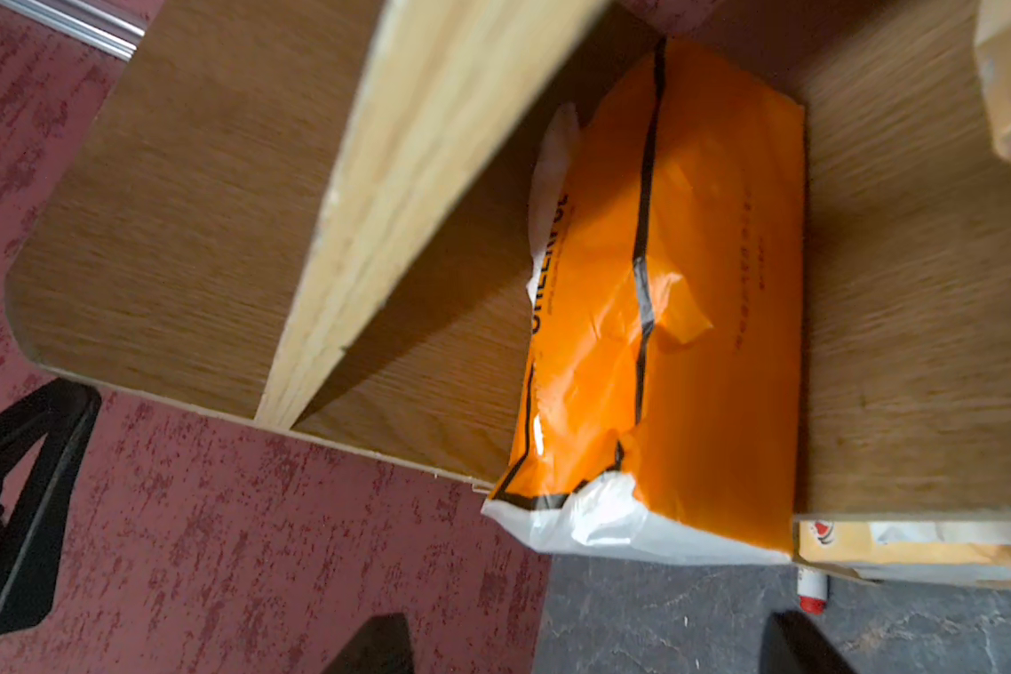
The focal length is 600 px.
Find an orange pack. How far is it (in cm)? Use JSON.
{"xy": [660, 403], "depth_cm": 16.1}
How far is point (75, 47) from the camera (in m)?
0.606
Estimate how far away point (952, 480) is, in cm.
14.7
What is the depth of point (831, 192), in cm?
21.3
